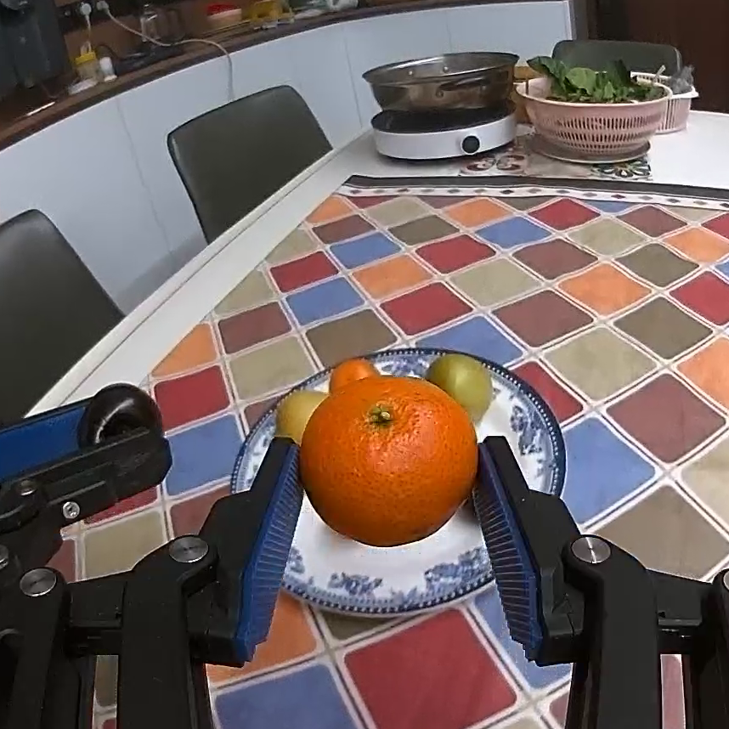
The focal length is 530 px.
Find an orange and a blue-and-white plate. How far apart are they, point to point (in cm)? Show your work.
Orange: at (387, 451), depth ≈ 10.4 cm
Blue-and-white plate: at (330, 570), depth ≈ 26.8 cm
Difference across the image ≈ 12.2 cm
Depth difference = 26.8 − 10.4 = 16.4 cm
Distance = √(difference across the image² + depth difference²) = √(12.2² + 16.4²) = 20.4 cm
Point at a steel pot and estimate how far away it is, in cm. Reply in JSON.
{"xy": [466, 79], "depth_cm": 69.4}
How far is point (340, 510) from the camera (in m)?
0.10
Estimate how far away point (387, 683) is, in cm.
21.5
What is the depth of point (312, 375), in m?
0.43
